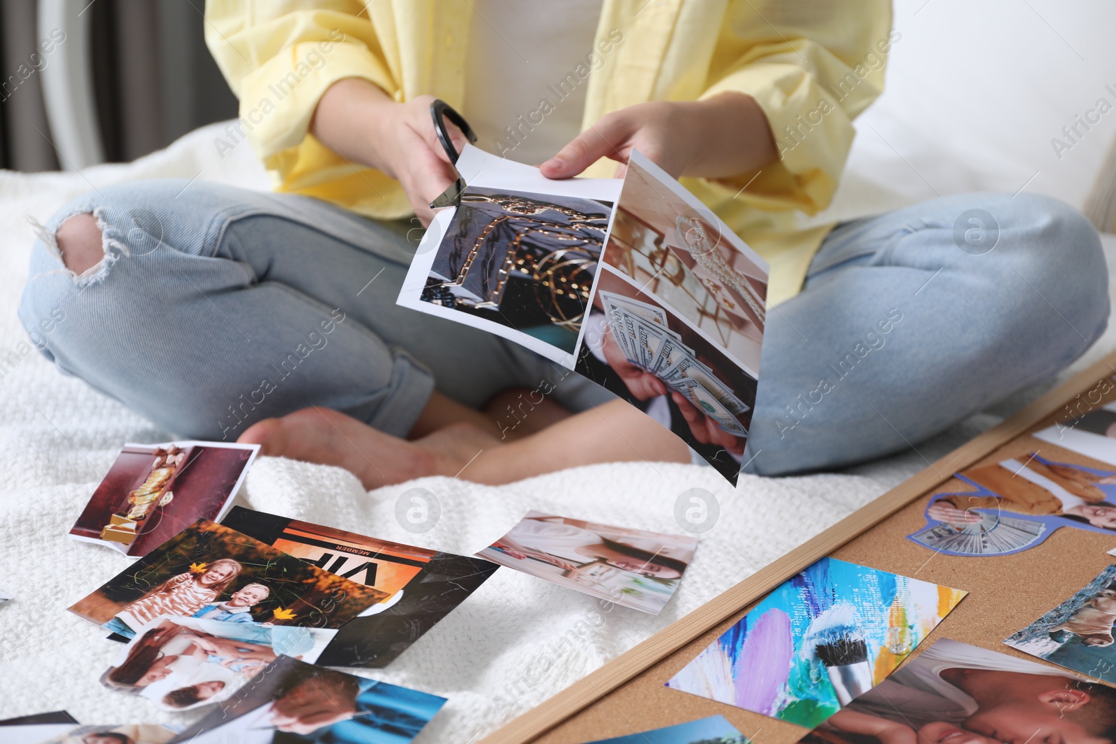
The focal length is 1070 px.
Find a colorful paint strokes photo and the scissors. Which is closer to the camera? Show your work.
Colorful paint strokes photo: pixel (818, 641), depth ≈ 51.4 cm
Scissors: pixel (448, 146), depth ≈ 60.1 cm
Compare the depths: 51.4 < 60.1
Closer: colorful paint strokes photo
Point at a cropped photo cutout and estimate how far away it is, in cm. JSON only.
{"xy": [223, 585], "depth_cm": 53.7}
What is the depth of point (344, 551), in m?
0.56
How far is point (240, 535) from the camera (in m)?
0.58
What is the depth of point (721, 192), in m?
0.82
